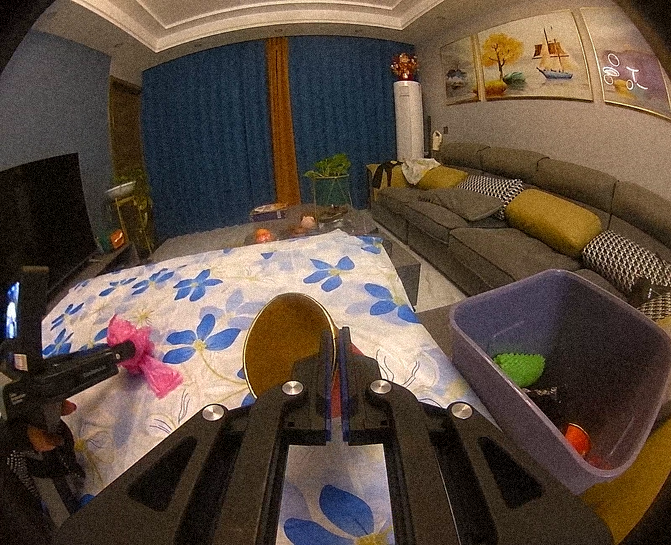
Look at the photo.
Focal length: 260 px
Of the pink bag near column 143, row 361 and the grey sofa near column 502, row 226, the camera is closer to the pink bag.
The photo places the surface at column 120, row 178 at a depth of 159 cm.
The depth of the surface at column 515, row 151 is 155 cm.
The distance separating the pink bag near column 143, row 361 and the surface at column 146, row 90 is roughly 382 cm.
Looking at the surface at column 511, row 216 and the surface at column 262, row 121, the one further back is the surface at column 262, row 121.
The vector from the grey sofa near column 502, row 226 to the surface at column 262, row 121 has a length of 279 cm.
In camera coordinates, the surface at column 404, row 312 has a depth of 32 cm.
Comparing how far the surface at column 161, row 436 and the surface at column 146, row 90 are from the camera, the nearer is the surface at column 161, row 436.
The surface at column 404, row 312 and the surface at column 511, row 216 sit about 158 cm from each other.
